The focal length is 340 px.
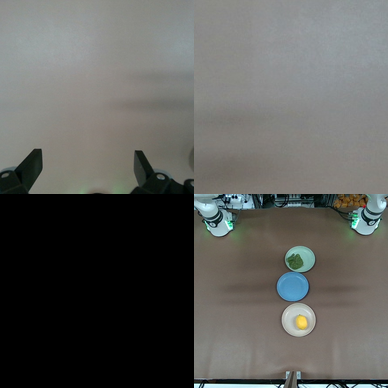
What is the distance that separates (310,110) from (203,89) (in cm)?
19.4

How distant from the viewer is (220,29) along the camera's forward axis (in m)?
0.601

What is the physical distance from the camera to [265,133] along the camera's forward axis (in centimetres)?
61.5

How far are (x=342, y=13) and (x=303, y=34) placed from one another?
0.249 feet

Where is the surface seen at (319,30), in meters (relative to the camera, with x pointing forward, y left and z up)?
(0.603, -0.050, 0.116)

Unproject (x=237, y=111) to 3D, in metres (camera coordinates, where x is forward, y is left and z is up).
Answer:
(0.612, 0.096, -0.027)

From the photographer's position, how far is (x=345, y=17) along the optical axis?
1.975 feet

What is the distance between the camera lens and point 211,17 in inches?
23.62

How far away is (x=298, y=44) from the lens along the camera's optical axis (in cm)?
60.5

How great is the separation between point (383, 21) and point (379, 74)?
9.2 centimetres

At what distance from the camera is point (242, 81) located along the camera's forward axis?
1.995 feet

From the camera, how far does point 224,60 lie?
0.605 metres

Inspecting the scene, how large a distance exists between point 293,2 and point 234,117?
0.228 m

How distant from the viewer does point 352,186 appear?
2.046 ft

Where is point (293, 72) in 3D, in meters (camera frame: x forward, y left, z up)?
(0.608, -0.004, 0.042)

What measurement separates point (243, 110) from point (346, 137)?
191mm

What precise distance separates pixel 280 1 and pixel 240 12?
0.073 meters

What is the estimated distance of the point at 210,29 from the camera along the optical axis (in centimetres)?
60.1
